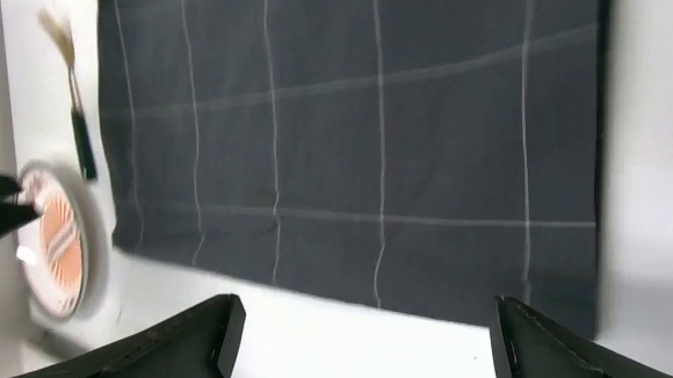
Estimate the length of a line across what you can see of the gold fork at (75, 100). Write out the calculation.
Physical size ≈ 19.6 cm
Edges: (51, 15), (96, 173)
Apparent size = sqrt((96 - 51)^2 + (173 - 15)^2) = 164 px
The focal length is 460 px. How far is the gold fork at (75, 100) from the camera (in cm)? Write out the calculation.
Depth = focal length * physical size / apparent size = 460 * 19.6 / 164 = 55.0 cm
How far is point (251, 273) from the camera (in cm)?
38.0
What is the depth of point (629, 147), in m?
0.219
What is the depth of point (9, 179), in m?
0.341
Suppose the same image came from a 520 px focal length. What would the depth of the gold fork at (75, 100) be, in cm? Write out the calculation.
Depth = focal length * physical size / apparent size = 520 * 19.6 / 164 = 62.1 cm
